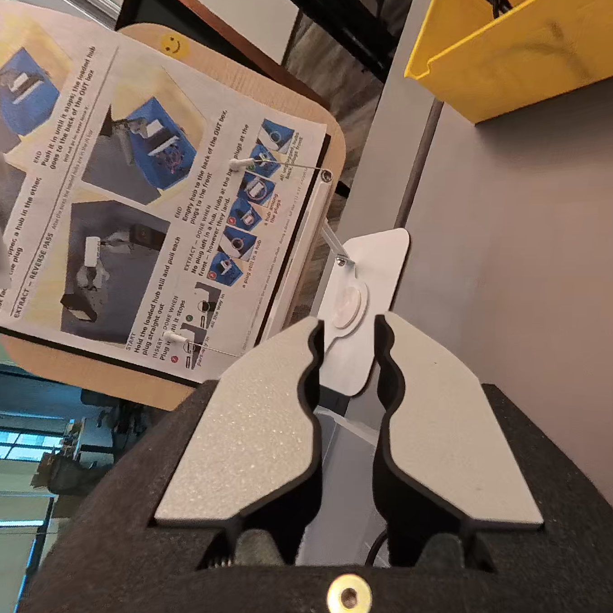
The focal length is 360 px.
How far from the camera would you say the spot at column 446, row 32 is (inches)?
The depth is 15.9 in.
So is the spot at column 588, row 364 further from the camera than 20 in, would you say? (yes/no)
No.
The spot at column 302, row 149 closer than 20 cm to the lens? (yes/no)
No.
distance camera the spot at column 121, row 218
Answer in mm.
369 mm, roughly.
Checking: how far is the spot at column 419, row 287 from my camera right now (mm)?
Looks like 411 mm.
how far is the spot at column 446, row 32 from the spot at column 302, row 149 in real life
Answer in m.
They're about 0.202 m apart.
